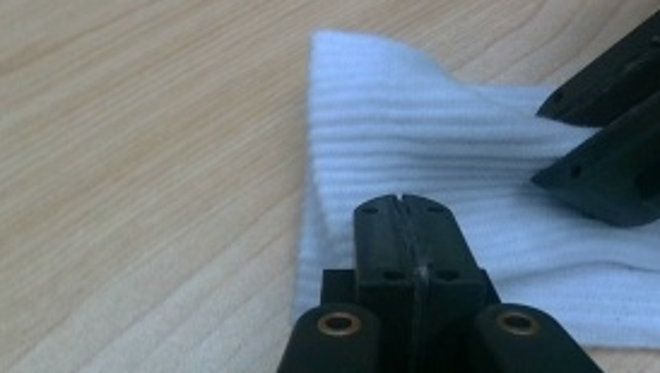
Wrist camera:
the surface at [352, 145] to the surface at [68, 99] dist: 10.3 centimeters.
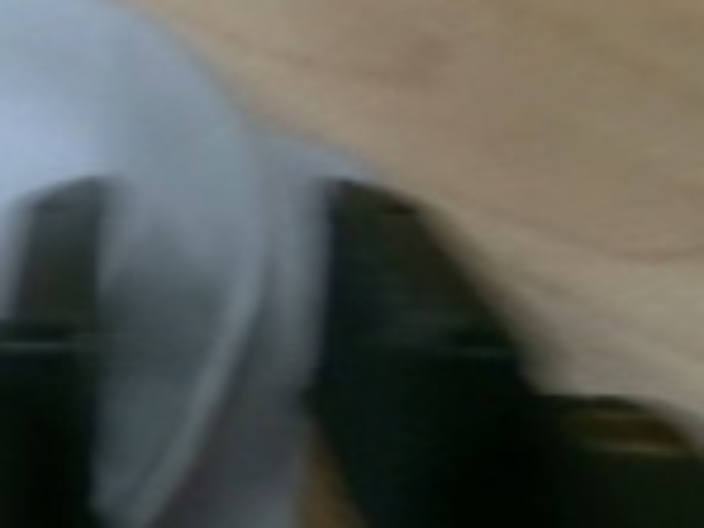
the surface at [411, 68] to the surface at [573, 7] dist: 2.4 centimeters.
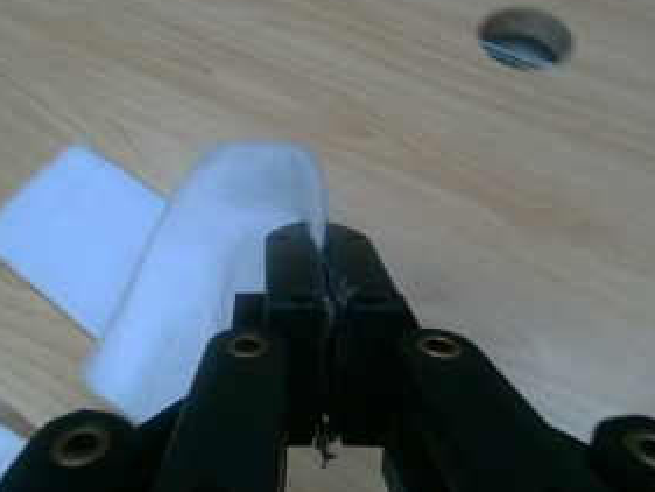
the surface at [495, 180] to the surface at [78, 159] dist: 20.6 centimeters.
